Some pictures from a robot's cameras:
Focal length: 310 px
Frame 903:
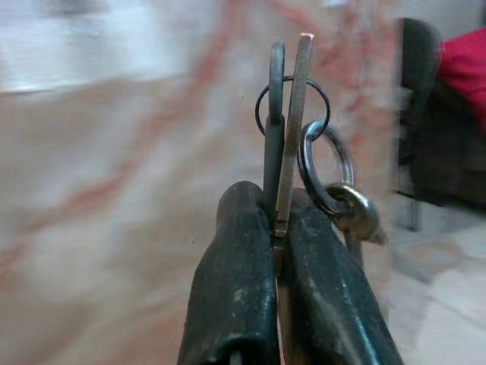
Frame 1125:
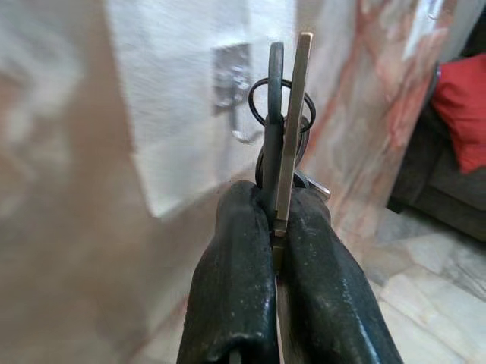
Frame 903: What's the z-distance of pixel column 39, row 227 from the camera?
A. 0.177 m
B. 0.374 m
A
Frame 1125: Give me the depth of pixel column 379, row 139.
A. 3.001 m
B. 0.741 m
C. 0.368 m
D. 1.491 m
C
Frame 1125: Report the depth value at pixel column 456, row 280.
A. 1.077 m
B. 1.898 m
A
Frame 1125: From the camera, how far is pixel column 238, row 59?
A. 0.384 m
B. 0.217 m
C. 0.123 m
C
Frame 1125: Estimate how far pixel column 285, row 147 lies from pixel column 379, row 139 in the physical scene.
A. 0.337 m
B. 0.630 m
A
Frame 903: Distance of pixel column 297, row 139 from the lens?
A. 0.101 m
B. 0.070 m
B
